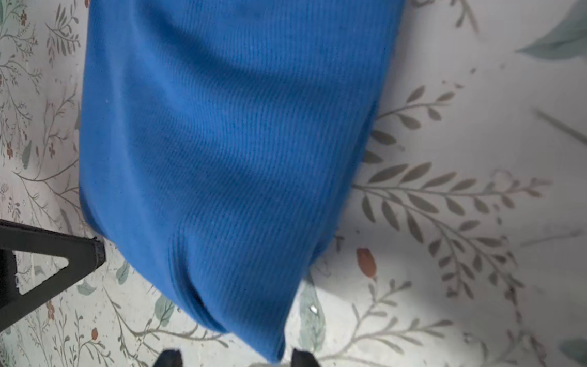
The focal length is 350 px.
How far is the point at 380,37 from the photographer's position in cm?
11.0

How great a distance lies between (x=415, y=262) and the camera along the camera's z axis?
4.66 inches

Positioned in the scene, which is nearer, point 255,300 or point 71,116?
point 255,300

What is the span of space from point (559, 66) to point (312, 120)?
2.43 inches

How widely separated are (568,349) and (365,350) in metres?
0.054

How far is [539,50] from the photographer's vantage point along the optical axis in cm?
9.9

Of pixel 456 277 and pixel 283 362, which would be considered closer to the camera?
pixel 456 277

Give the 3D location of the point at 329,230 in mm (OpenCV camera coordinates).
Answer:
(12, 15, 127)

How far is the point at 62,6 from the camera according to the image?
0.236 m

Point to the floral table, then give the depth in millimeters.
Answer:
(549, 193), 101 millimeters

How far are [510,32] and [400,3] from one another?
30 mm

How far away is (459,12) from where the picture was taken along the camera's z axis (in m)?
0.107

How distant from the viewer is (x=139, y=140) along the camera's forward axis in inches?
5.11

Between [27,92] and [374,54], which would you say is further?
[27,92]

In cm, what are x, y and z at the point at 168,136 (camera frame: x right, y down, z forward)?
(-4.8, -1.7, 12.5)

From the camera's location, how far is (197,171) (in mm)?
118

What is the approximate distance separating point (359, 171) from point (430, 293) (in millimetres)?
42

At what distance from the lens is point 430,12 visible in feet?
0.364
